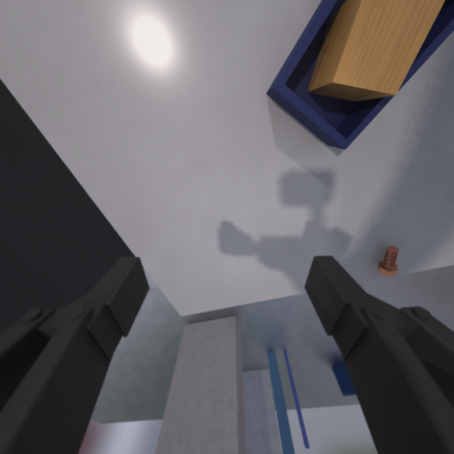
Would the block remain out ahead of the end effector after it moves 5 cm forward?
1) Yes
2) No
1)
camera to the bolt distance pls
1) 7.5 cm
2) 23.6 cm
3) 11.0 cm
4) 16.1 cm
2)
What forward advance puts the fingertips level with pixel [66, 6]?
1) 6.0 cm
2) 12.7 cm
2)
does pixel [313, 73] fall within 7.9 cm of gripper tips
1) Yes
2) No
2)
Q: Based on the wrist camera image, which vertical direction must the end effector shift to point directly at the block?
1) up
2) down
1)
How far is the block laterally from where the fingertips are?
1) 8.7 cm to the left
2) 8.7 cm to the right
2)
